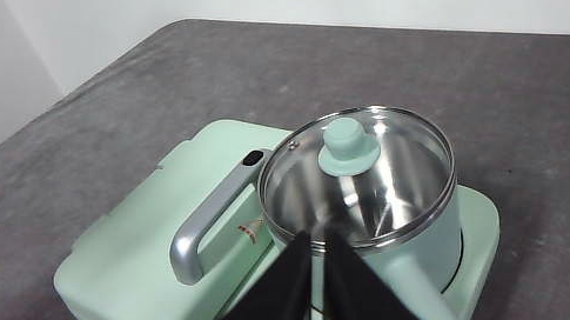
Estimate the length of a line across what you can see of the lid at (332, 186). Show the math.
True span ≈ 15.1 cm
Edges: (261, 204), (453, 156)
Span in pixels = √((453 − 261)² + (204 − 156)²) = 198 px
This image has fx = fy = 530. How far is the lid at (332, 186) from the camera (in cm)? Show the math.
Distance = focal length × true span ÷ span in pixels = 530 × 15.1 ÷ 198 = 40.4 cm
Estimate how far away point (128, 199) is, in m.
0.549
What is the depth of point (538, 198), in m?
0.535
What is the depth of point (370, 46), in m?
0.862
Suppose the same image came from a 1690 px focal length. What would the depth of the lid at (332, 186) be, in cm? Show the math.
Distance = focal length × true span ÷ span in pixels = 1690 × 15.1 ÷ 198 = 128.9 cm
